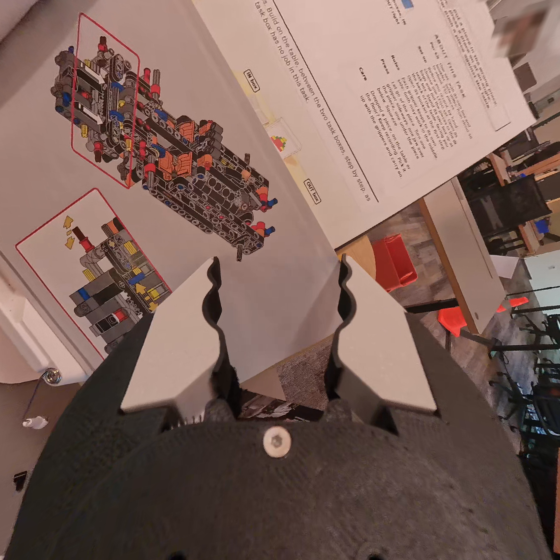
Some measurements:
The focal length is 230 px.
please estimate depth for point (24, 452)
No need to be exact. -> roughly 25 cm
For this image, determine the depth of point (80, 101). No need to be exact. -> roughly 14 cm
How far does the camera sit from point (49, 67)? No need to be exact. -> roughly 13 cm
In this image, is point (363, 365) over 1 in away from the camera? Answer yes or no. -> yes
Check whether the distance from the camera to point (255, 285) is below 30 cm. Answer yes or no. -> yes
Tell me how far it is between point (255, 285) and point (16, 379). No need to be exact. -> roughly 31 cm
